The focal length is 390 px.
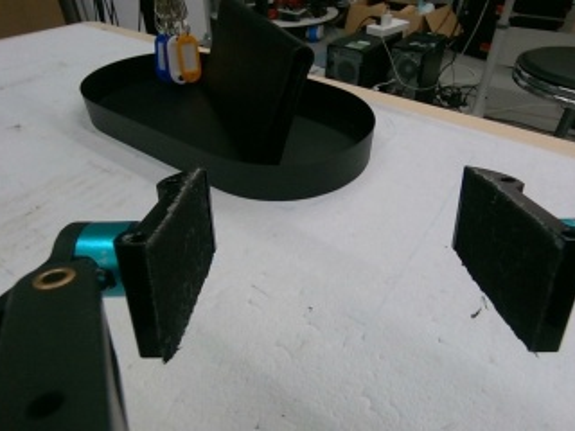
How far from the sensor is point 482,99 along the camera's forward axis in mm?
1643

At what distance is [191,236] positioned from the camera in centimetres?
9.7

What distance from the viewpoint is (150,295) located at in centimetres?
7.7

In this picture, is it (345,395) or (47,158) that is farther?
(47,158)

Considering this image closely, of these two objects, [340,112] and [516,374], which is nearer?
[516,374]

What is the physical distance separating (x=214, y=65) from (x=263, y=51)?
0.389 feet

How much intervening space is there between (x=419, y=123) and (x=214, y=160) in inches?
8.33

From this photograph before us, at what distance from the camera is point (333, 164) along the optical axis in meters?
0.270

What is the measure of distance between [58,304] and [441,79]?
7.473 feet

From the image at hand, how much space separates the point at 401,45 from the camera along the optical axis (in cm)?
164.9

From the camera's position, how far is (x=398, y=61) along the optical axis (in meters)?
1.652

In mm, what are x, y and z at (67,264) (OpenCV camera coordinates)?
(-42, 9, 75)

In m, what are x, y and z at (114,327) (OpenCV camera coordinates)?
(-0.087, 0.056, 0.199)

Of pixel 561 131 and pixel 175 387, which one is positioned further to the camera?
pixel 561 131

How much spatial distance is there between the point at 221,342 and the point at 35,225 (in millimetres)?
161

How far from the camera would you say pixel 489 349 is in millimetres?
185

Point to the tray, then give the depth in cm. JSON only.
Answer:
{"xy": [318, 176], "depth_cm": 27.1}

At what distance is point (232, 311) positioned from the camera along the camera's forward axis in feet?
0.674
